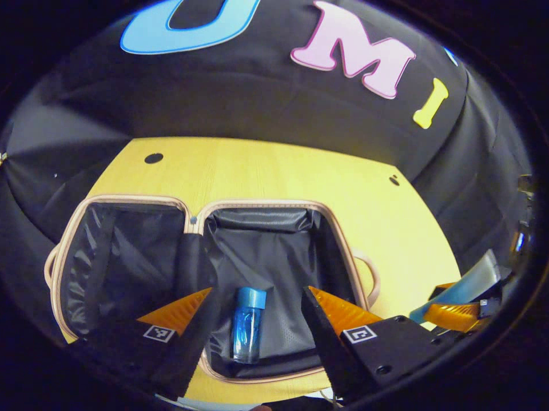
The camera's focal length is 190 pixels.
Point to the open suitcase. (124, 201)
Tell me the distance from the viewpoint to the spot at (177, 129). (in mm) 438 mm
